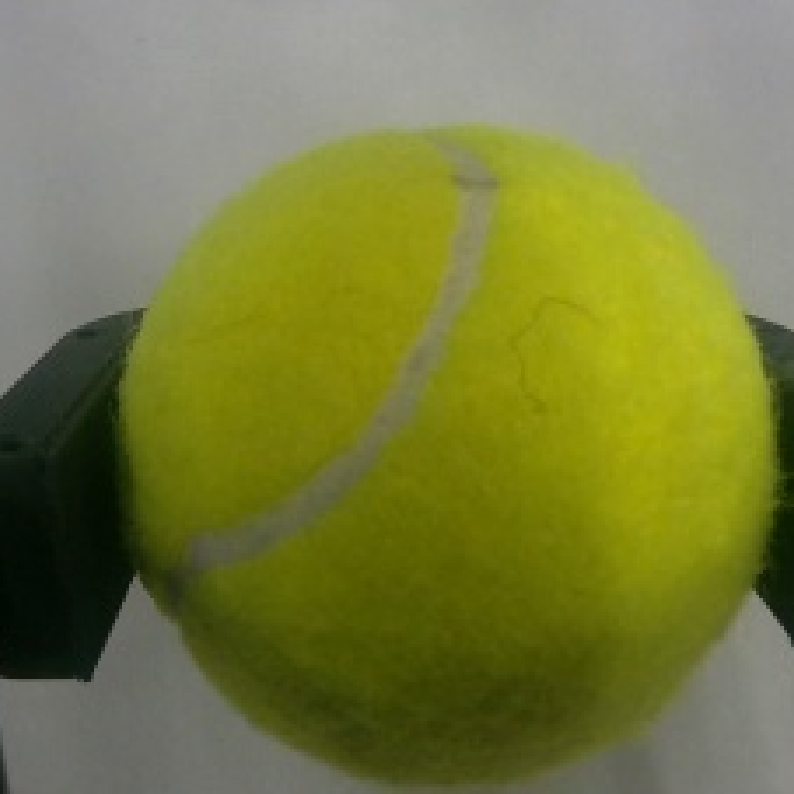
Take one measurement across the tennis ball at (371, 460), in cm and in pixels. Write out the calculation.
Real size ≈ 6.4 cm
Edges: (130, 476), (769, 434)
Size in the image = √((769 − 130)² + (476 − 434)²) = 640 px
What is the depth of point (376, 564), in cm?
6.4
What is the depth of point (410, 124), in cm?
12.7
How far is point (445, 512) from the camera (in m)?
0.06
